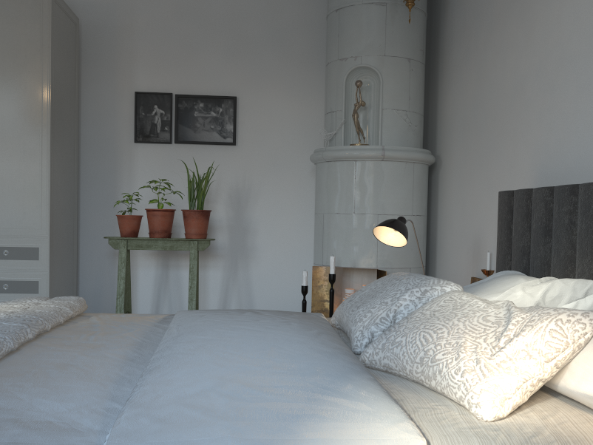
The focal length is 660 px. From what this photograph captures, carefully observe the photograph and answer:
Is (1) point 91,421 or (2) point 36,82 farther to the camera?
(2) point 36,82

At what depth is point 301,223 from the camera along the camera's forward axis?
4566 millimetres

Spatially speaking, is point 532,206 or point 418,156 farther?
point 418,156

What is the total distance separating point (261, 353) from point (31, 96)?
2794mm

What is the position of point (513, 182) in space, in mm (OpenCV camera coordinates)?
(988, -180, 2990)

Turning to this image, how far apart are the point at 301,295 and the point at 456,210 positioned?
132 cm

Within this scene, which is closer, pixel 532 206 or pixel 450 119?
pixel 532 206

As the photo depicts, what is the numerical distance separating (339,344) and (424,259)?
241 centimetres

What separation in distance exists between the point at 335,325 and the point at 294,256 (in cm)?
227

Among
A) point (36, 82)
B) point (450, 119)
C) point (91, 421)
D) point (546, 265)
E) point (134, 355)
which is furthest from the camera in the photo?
point (450, 119)

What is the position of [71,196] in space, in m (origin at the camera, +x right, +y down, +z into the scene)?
(-1.43, -0.16, 4.18)

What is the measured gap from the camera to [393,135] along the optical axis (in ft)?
12.7

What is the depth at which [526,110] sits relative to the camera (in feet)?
9.43

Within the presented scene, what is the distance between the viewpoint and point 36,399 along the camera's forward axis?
129 cm

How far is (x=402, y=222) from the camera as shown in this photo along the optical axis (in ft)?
9.30

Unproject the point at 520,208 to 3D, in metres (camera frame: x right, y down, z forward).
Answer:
(0.86, -0.05, 2.52)

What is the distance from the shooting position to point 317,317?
2.28m

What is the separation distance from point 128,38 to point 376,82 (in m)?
1.74

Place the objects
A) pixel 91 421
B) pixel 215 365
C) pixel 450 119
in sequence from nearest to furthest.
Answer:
pixel 91 421 < pixel 215 365 < pixel 450 119

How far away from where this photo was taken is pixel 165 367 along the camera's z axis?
4.69ft

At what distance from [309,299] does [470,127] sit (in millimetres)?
1686

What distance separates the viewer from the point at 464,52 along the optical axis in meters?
3.72

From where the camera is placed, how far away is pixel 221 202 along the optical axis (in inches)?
178
